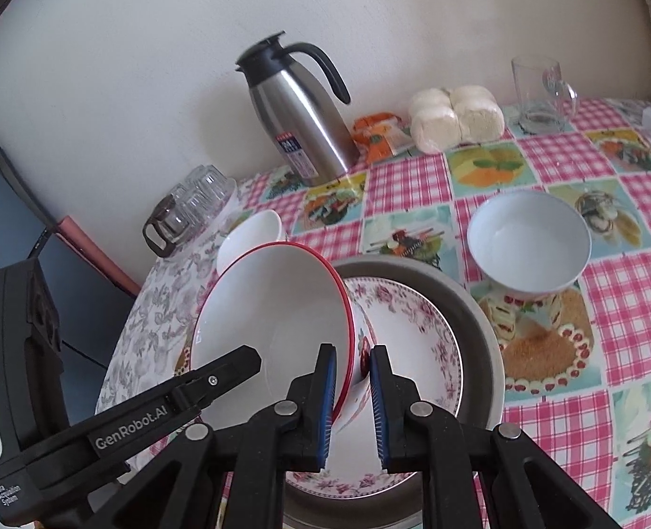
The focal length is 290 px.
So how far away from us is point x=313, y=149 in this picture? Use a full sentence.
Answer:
Looking through the camera, point x=313, y=149 is about 0.454 m away.
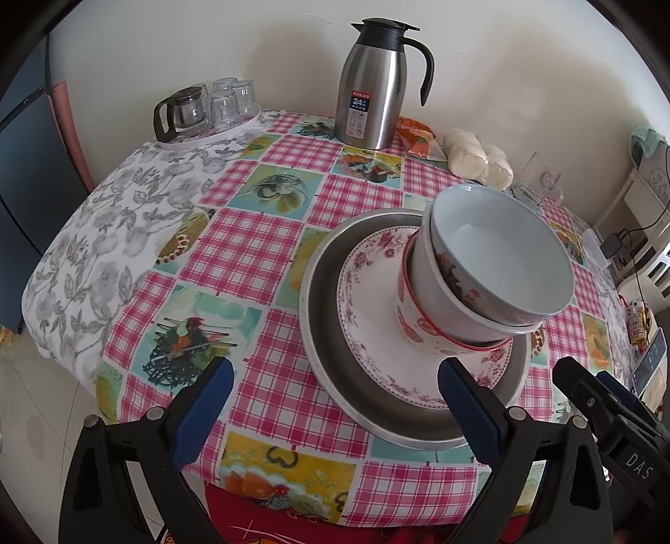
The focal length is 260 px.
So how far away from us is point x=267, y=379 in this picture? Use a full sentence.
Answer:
Looking through the camera, point x=267, y=379 is about 0.216 m away.
